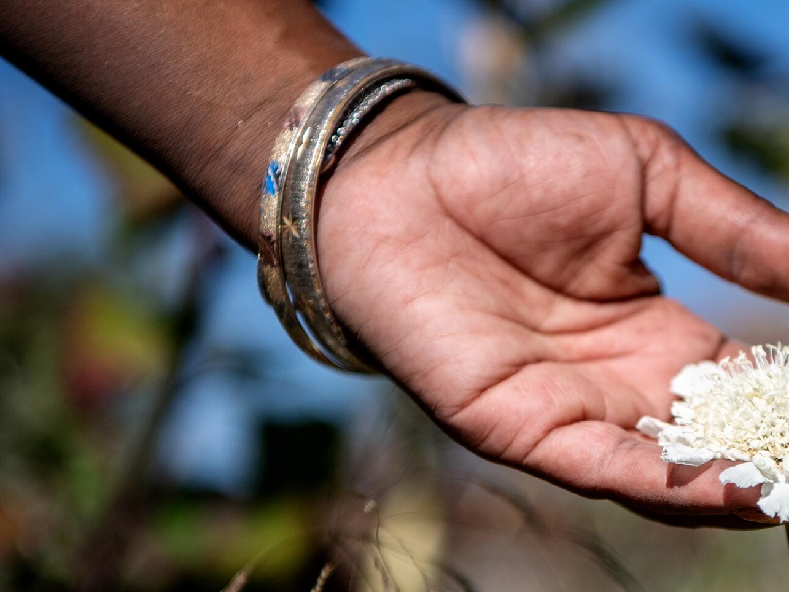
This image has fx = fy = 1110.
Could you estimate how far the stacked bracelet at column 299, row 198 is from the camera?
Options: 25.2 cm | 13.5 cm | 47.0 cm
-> 25.2 cm
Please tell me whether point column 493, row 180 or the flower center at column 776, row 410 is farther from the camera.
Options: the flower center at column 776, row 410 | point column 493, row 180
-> point column 493, row 180
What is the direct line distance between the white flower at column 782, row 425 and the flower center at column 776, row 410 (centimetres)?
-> 0.4 cm
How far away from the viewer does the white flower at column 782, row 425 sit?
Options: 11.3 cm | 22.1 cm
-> 22.1 cm
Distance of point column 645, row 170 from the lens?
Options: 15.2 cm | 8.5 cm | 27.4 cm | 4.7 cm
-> 27.4 cm
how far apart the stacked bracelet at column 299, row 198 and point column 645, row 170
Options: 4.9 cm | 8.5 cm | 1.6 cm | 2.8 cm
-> 8.5 cm
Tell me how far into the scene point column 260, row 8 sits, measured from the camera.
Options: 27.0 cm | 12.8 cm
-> 27.0 cm
